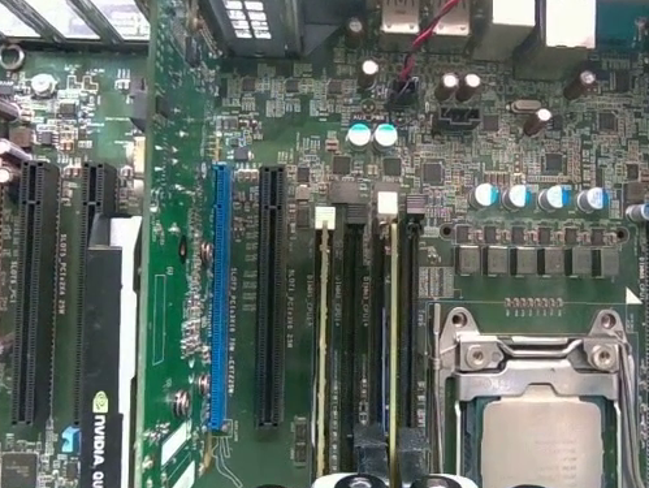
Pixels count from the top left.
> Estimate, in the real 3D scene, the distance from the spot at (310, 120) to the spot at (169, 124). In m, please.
0.072 m
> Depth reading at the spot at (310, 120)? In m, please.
0.191 m
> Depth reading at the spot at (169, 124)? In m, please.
0.129 m
